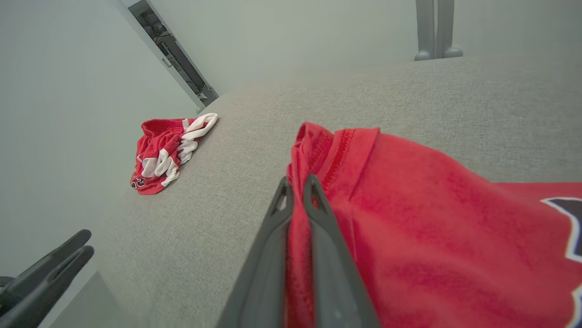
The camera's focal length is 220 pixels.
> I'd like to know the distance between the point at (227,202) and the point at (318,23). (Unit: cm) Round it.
61
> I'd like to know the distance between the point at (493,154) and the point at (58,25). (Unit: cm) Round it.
103
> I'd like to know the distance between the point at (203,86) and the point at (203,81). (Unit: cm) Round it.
3
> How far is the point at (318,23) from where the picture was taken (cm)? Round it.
65
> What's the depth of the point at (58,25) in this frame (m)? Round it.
0.61
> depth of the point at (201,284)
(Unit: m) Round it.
0.24
